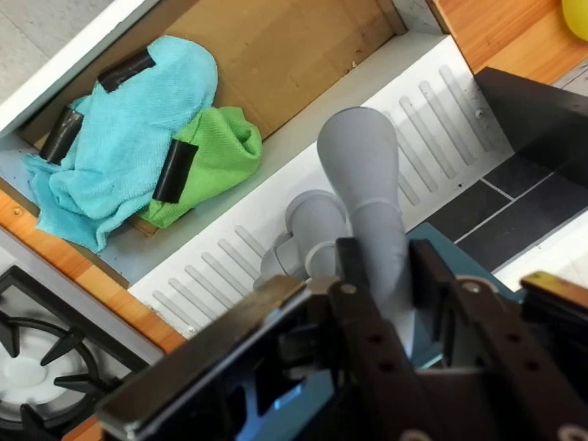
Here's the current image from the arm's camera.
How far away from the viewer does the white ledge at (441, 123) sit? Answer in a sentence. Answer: It's roughly 14.1 inches from the lens.
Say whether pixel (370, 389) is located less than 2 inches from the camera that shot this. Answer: No.
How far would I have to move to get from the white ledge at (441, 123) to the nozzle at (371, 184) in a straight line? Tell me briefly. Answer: Roughly 8.1 inches.
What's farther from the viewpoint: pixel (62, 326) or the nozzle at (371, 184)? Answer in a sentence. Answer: Pixel (62, 326) sits farther back.
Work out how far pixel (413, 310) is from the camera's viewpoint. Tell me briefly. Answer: Around 6.4 inches.
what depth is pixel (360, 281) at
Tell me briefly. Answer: Depth: 5.1 inches.
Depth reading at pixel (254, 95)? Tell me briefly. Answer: 16.8 inches.
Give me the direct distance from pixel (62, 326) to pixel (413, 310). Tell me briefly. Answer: Approximately 11.9 inches.
